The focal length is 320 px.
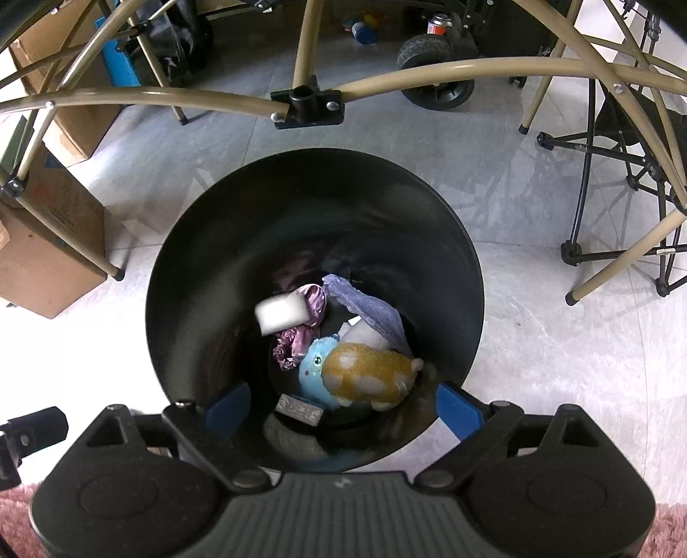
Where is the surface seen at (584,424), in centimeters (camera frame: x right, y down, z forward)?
(6.9, 3.3, 6.8)

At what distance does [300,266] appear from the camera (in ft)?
1.21

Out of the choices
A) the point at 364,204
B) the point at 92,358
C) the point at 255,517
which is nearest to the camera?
the point at 255,517

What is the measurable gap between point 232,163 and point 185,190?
10.9 centimetres

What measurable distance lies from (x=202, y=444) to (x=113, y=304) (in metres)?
0.58

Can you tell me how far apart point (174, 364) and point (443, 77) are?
0.850 ft

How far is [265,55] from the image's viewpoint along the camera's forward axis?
0.71 metres

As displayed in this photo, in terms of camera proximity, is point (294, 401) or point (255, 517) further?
point (294, 401)

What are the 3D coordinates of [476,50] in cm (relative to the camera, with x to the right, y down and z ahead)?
(25.3, -50.0, 42.4)

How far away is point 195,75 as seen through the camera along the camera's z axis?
0.71 m

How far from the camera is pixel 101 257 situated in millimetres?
432

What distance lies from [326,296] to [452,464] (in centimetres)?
36.0

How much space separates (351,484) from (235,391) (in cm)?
7.8

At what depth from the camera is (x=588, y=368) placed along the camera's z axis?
1.377 feet

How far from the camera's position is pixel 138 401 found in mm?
428

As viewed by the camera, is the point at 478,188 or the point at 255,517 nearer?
the point at 255,517

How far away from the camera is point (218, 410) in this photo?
10.3 cm

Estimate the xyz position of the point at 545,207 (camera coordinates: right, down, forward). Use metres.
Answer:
(0.395, -0.199, 0.516)

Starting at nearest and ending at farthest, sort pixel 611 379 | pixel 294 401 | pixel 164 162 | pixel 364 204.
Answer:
pixel 364 204
pixel 294 401
pixel 611 379
pixel 164 162

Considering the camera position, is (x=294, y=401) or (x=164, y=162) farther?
(x=164, y=162)

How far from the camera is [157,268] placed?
0.624 ft

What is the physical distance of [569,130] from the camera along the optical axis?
593 millimetres

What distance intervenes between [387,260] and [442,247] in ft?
0.32
